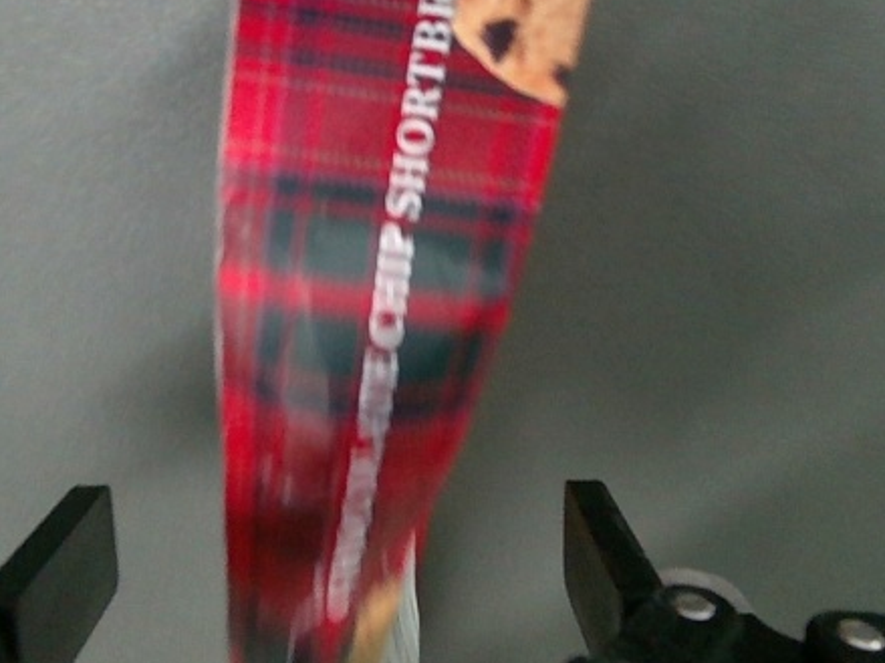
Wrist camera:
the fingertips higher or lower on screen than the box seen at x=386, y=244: Lower.
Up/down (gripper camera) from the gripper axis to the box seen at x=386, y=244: Up.
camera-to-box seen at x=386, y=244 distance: 0.112 meters.
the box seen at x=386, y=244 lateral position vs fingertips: 0.011 meters to the right.
